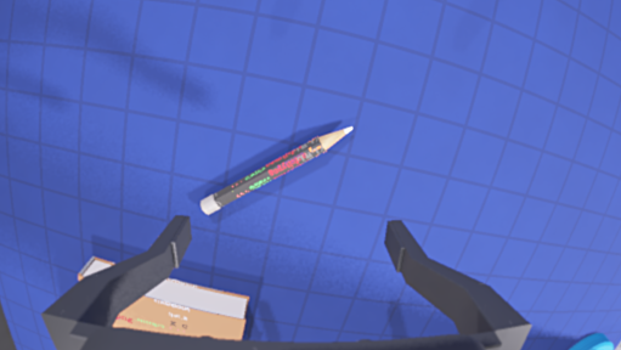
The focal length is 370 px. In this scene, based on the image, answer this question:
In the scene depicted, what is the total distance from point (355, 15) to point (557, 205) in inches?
8.23

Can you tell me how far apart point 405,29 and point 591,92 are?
0.513 feet

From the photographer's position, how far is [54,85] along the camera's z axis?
0.193 meters

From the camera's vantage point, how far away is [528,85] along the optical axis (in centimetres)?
20.8

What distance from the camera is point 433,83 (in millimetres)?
206

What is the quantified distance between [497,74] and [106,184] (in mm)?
266

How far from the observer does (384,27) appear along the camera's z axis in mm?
194

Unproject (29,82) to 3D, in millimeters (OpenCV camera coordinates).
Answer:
(-190, -63, 190)

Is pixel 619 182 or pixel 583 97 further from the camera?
pixel 619 182

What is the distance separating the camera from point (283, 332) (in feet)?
0.878

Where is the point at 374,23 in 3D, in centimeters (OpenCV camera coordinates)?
(3.7, -8.5, 19.3)

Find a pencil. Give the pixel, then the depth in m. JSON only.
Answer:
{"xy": [271, 171], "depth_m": 0.211}

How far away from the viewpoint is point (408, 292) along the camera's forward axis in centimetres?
25.9

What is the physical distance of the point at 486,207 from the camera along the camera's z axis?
0.778 ft

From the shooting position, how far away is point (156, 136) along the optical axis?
0.688 ft

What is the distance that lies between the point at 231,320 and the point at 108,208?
0.114 meters
